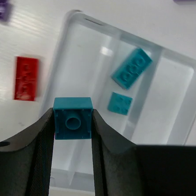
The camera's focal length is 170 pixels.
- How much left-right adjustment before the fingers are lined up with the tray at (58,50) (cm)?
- Approximately 3.0cm to the left.
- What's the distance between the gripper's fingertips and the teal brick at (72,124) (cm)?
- 1.3cm away.
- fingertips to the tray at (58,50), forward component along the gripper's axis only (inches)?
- Roughly 5.5in.
